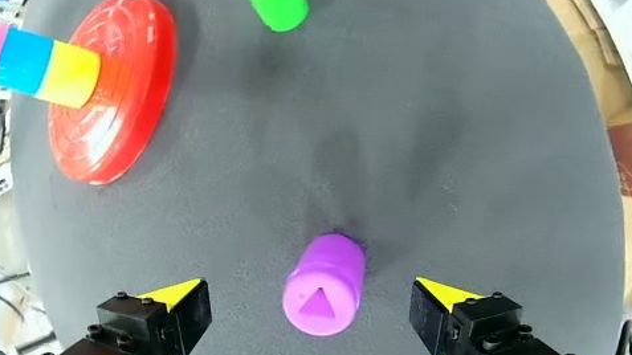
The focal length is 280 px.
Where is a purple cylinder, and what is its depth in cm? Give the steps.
Location: (323, 285)
Edge pixels: (288, 275), (362, 294)
Span in the image = √((362 − 288)² + (294 − 275)²) = 76 px
Physical span ≈ 3.0 cm
Depth = focal length × physical span / span in the image = 280 × 3.0 / 76 = 11.1 cm
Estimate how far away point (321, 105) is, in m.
0.153
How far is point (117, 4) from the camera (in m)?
0.155
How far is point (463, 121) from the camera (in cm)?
13.8
